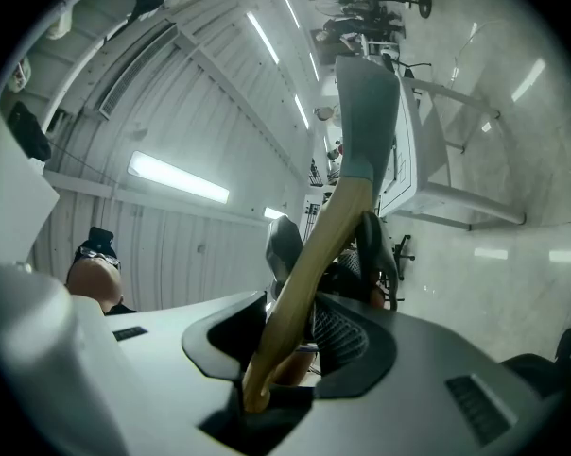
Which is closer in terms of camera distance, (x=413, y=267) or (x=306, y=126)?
(x=413, y=267)

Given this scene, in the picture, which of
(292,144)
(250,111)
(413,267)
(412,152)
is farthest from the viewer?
(292,144)

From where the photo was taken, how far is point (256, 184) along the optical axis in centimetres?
285.8

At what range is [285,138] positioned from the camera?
332.5 centimetres

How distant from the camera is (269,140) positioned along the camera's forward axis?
9.280 ft

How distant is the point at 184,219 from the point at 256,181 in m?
1.614

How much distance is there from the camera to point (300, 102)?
312.6cm

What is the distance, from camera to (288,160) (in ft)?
12.083

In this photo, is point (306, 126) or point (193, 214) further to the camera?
point (306, 126)

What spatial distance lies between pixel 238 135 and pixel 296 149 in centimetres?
228.6

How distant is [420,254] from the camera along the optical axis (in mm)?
1443

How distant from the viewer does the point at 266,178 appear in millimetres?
3104

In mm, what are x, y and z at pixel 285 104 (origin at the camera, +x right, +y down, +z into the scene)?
(-25, -3052, 2857)

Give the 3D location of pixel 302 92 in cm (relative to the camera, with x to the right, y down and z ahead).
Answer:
(44.7, -383.7, 310.9)

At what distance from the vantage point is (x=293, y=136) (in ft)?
11.995

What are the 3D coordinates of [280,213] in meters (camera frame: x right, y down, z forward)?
(-0.128, -0.346, 3.472)

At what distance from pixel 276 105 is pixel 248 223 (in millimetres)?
2681

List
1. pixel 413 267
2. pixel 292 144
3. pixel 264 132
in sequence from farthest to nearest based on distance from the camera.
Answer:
pixel 292 144 > pixel 264 132 > pixel 413 267

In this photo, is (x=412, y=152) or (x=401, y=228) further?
(x=401, y=228)

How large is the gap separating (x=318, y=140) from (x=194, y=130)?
3919 mm

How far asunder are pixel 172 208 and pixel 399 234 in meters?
3.479

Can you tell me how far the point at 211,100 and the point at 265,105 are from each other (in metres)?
1.272

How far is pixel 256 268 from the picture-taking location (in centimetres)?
357.1
